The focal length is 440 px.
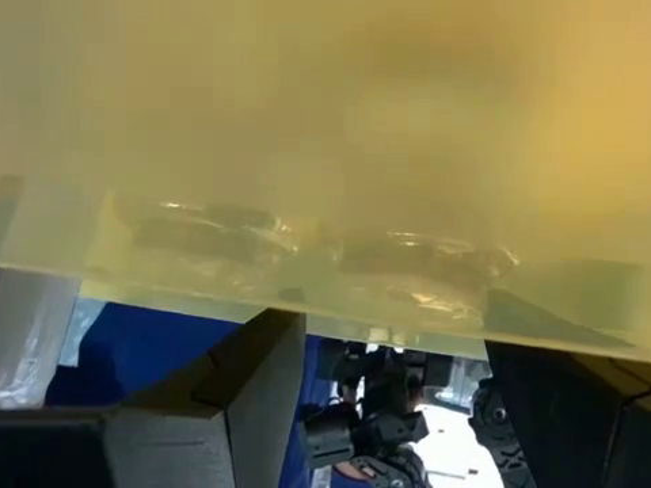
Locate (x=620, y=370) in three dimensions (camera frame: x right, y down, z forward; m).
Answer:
(0.047, 0.020, 0.066)

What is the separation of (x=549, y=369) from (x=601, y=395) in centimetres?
1.4

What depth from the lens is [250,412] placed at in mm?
67

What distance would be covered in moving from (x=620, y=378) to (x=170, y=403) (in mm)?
66

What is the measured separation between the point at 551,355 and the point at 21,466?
0.080 m

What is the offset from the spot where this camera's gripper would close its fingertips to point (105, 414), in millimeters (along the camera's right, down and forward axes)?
(-37, -4, -71)

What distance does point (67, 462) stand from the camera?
1.50 inches

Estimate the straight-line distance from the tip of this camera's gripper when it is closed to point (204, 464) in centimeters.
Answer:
6.5

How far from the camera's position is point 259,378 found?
70 mm

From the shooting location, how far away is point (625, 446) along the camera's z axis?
60 millimetres

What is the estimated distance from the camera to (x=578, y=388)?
0.071m

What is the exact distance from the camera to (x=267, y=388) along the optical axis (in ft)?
0.245

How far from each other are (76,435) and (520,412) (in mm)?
85

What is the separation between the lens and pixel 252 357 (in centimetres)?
7.3

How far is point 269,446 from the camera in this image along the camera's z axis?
76 mm

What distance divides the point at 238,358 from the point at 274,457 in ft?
0.072

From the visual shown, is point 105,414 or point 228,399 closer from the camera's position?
point 105,414

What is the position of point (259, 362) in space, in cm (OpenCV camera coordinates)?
(-1.0, 1.9, 7.2)

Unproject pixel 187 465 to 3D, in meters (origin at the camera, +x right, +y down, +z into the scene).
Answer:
(-0.015, 0.024, 0.049)

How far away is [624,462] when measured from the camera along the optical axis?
61 millimetres
